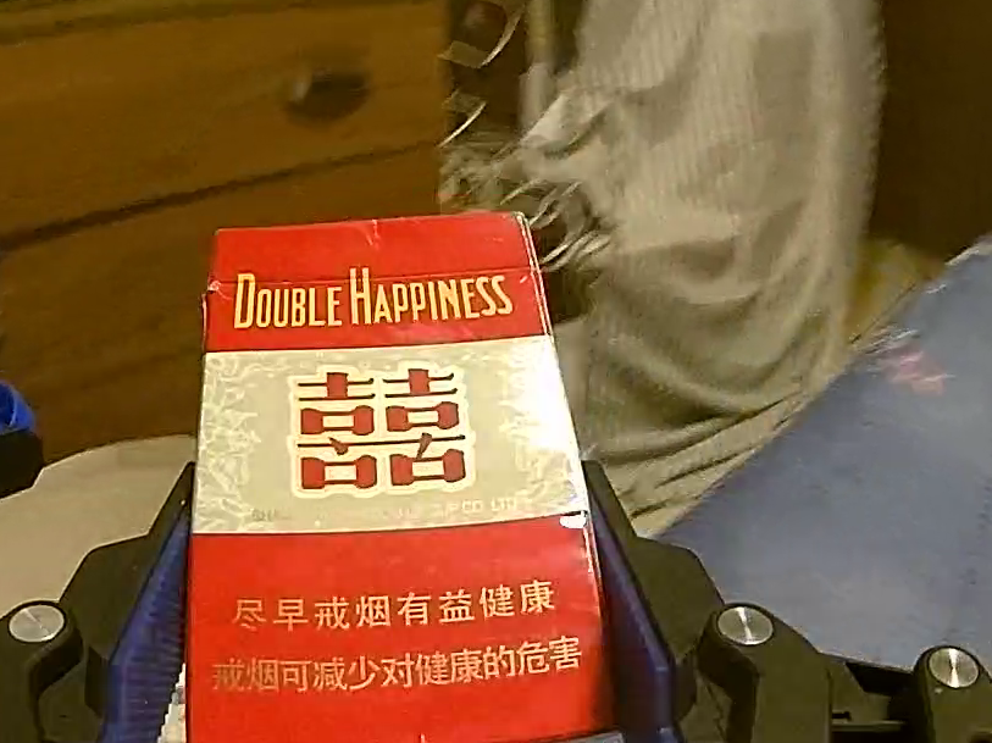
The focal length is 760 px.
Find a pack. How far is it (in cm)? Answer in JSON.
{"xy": [386, 493], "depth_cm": 10.1}
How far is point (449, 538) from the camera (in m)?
0.097
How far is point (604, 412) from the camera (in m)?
1.177
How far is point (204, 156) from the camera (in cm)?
72.9
